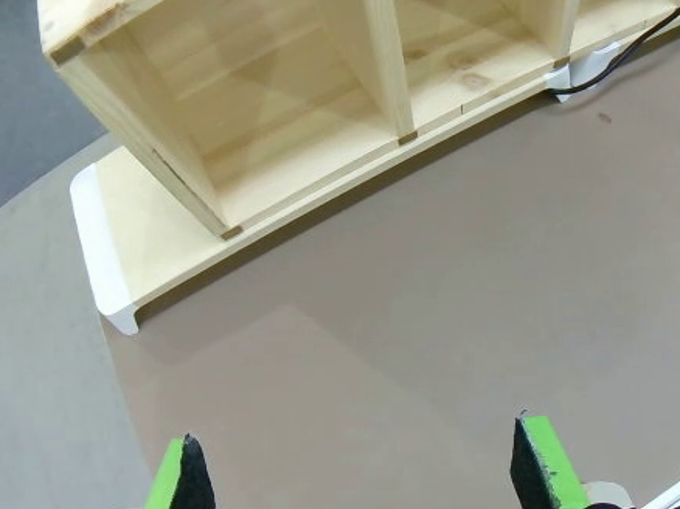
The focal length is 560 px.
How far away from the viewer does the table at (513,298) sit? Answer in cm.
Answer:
51.1 cm.
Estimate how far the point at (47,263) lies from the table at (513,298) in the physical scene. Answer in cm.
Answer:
157.4 cm.
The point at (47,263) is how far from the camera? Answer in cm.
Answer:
163.7 cm.
